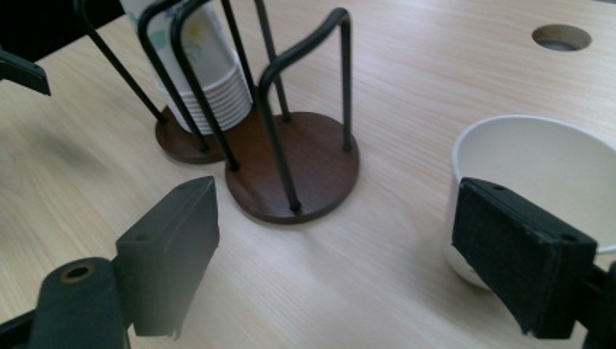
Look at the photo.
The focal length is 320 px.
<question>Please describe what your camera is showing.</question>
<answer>Two black gripper fingers are over a light wood table with a white cup on the right and a dark rack with round wooden bases holding a stack of paper cups at the upper left.</answer>
<question>Work out whether point column 419, row 261 or point column 47, row 175 is the more distant one.</question>
<answer>point column 47, row 175</answer>
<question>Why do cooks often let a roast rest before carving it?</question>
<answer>Resting lets the juices settle back into the meat so less runs out when it is cut.</answer>
<question>how about point column 596, row 131, is it farther than 5.2 inches from the camera
(yes/no)</question>
<answer>yes</answer>
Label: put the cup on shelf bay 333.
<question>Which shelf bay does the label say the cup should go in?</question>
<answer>The label says the cup should go in shelf bay 333.</answer>
<question>Can you tell me which is farther away, the cup near column 529, row 156 or point column 153, row 259?</question>
<answer>cup near column 529, row 156</answer>
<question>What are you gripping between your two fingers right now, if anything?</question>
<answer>Nothing at all</answer>
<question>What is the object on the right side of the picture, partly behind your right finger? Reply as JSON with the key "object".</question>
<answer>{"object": "white cup"}</answer>
